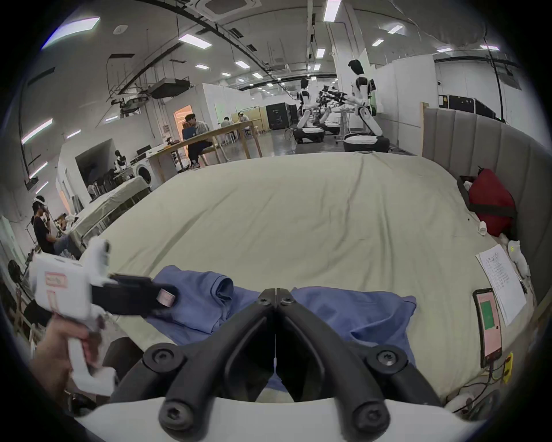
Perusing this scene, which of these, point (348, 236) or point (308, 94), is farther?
point (308, 94)

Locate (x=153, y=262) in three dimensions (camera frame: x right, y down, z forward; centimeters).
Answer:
(-35.1, 11.7, 37.1)

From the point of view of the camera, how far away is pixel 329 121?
13.488 feet

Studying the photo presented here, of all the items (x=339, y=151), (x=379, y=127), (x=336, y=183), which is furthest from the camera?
(x=339, y=151)

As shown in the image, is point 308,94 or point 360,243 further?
point 308,94

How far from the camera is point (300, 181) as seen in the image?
0.632 m

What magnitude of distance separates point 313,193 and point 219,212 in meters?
0.323

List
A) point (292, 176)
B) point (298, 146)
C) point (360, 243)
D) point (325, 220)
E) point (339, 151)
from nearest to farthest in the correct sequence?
point (360, 243)
point (325, 220)
point (292, 176)
point (339, 151)
point (298, 146)

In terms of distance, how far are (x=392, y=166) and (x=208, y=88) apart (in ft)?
25.188

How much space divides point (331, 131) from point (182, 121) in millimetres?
6419

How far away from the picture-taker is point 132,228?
1.925 ft

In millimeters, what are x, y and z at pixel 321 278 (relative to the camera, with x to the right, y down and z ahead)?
(81, 103, 276)

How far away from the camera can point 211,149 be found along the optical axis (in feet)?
9.305

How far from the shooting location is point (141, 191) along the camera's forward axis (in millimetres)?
1621

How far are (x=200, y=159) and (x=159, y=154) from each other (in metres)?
1.247

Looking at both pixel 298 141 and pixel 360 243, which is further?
pixel 298 141

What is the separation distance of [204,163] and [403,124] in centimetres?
409.5

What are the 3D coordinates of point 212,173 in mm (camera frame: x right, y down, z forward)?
(-419, -315, 997)

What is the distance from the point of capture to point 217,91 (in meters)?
5.499

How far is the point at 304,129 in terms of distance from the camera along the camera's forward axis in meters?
3.265

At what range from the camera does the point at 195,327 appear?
200 mm

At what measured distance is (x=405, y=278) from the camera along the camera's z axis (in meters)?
0.227

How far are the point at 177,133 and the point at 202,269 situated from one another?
8267mm
